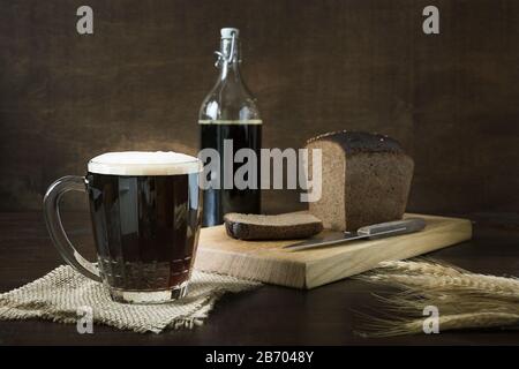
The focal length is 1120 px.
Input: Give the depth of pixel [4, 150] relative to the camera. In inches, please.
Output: About 72.2 in.
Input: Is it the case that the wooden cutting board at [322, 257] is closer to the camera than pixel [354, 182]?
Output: Yes.
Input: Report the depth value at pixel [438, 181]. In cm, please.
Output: About 186.4 cm.
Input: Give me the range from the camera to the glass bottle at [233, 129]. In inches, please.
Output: About 60.7 in.
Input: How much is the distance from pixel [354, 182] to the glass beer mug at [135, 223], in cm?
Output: About 43.9 cm.
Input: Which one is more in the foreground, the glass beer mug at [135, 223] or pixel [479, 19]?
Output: The glass beer mug at [135, 223].
